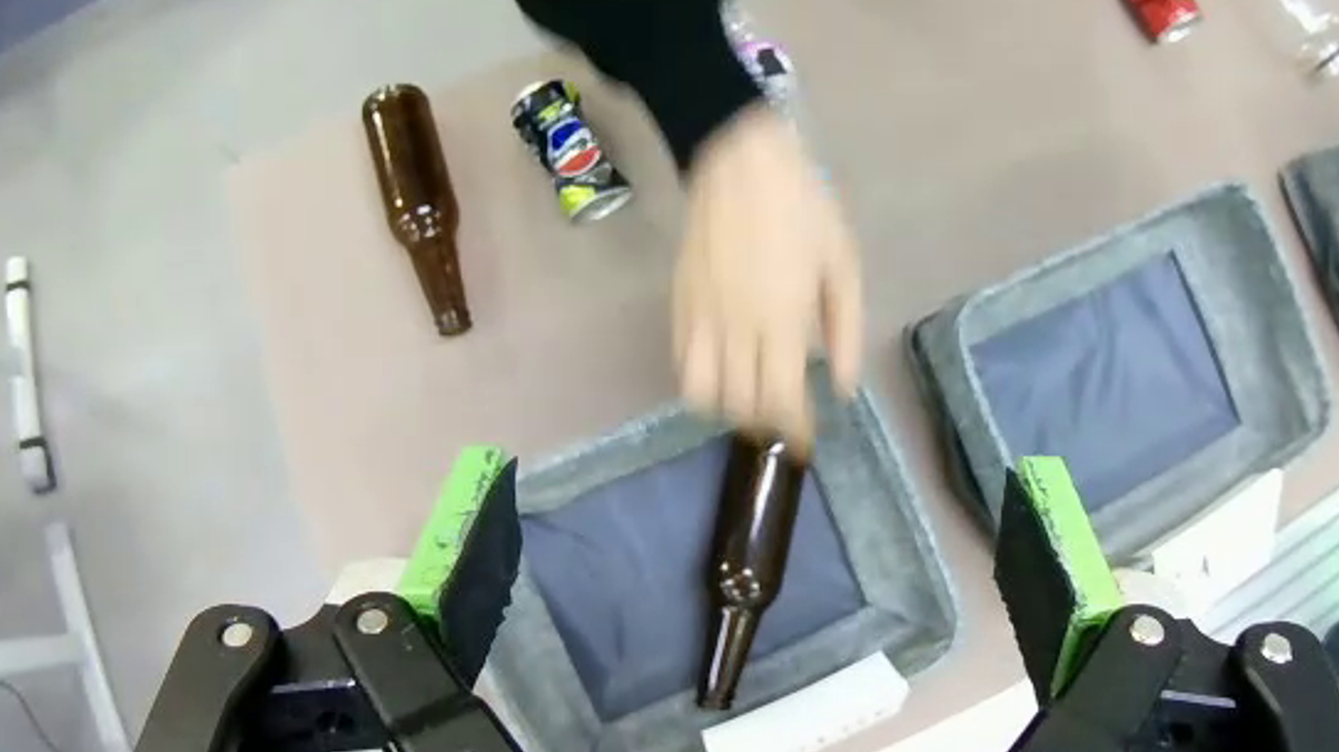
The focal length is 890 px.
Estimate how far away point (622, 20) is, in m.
0.446
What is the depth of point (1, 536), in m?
1.370
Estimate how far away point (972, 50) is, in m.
0.721
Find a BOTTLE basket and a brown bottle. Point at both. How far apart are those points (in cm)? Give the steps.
BOTTLE basket: at (908, 585), depth ≈ 57.5 cm
Brown bottle: at (415, 203), depth ≈ 62.5 cm
Difference across the image ≈ 43.8 cm
Depth difference = 62.5 - 57.5 = 5.0 cm
Distance = sqrt(difference across the image^2 + depth difference^2) = sqrt(43.8^2 + 5.0^2) = 44.1 cm
